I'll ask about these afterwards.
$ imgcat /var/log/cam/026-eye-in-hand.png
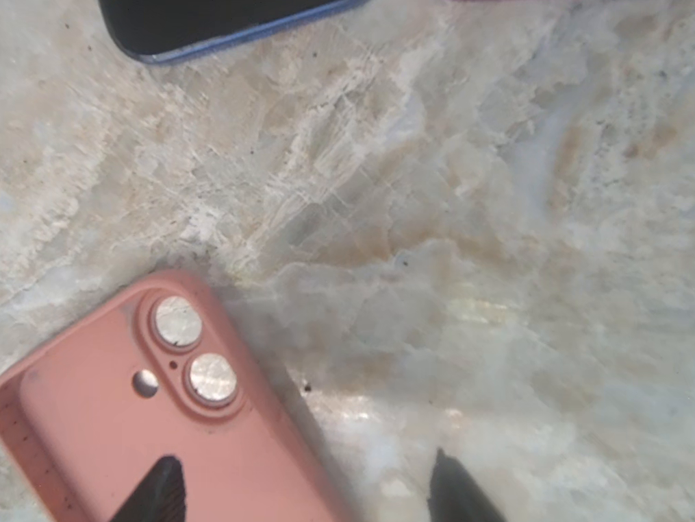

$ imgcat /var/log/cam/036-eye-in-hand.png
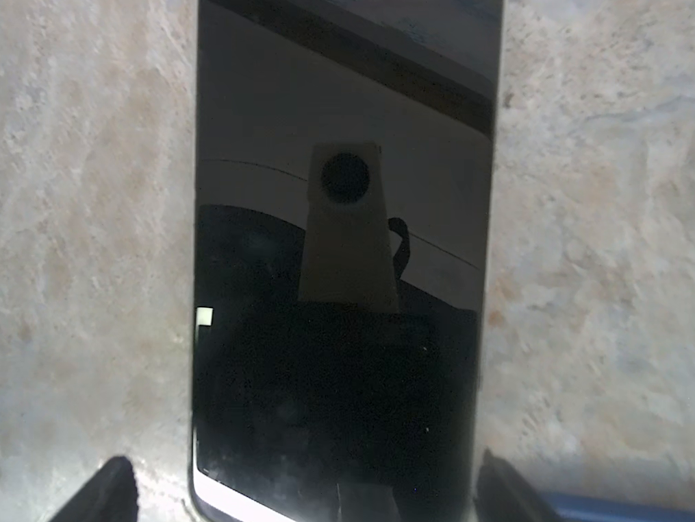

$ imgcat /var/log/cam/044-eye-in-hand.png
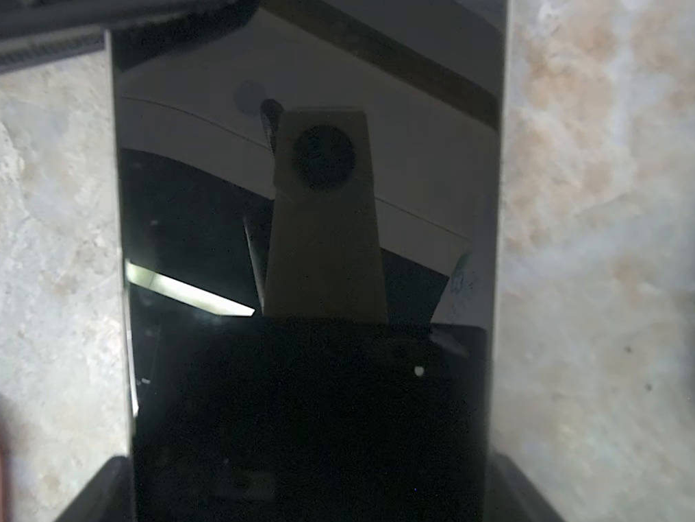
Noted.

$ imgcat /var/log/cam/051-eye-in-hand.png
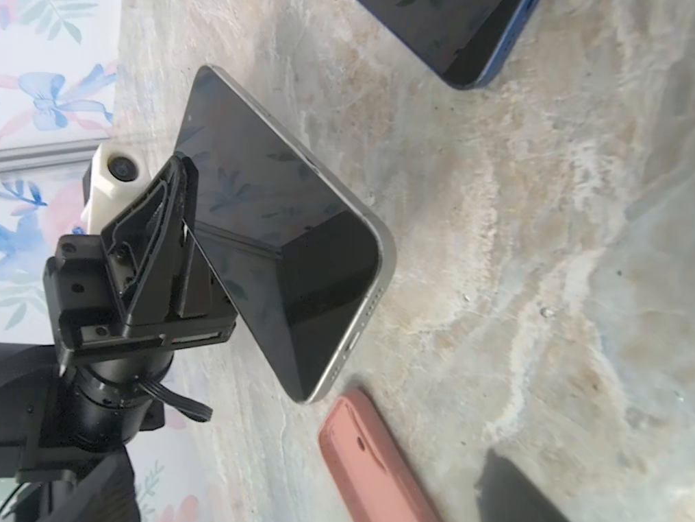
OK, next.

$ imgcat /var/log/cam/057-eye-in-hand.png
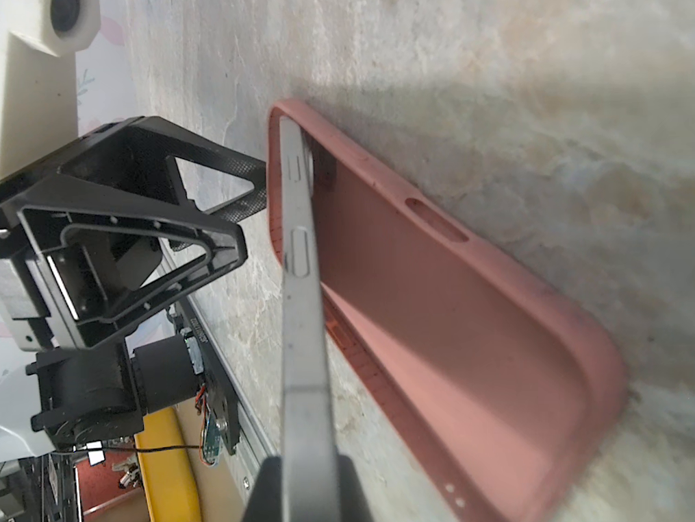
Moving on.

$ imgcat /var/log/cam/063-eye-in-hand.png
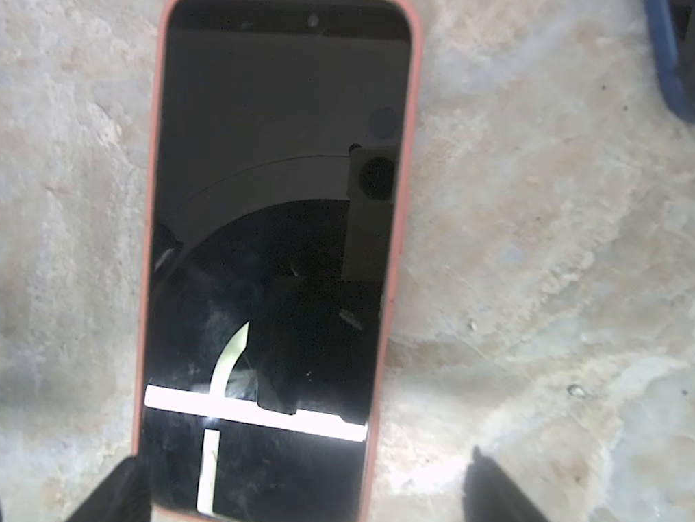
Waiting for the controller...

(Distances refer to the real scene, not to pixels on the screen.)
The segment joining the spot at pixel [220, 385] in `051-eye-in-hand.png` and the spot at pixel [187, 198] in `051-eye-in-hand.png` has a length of 34.0 cm.
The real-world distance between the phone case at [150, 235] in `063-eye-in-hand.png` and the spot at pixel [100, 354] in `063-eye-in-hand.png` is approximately 4.4 cm.
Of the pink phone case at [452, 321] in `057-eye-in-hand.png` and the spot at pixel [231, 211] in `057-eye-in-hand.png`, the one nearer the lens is the pink phone case at [452, 321] in `057-eye-in-hand.png`.
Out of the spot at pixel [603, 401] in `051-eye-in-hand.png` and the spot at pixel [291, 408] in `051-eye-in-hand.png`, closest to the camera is the spot at pixel [603, 401] in `051-eye-in-hand.png`.
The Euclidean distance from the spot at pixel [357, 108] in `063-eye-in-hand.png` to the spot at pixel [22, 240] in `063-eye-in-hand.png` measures 11.8 cm.
